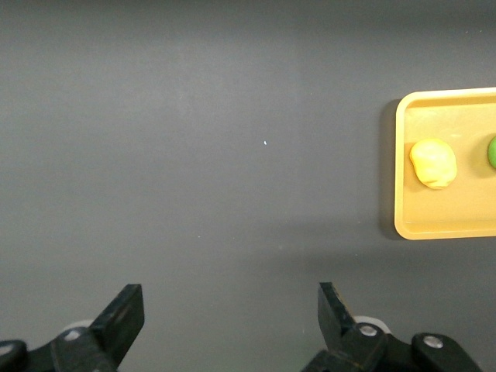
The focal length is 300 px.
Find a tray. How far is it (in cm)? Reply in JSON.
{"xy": [459, 118], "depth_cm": 54.1}
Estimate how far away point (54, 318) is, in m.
0.625
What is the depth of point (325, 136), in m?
0.557
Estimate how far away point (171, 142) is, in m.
0.565
